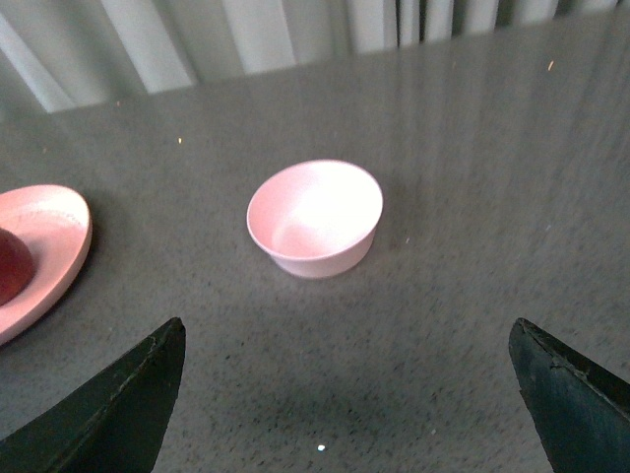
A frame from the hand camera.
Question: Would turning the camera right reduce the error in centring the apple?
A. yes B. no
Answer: B. no

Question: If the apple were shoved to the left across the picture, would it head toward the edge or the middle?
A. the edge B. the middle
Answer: A. the edge

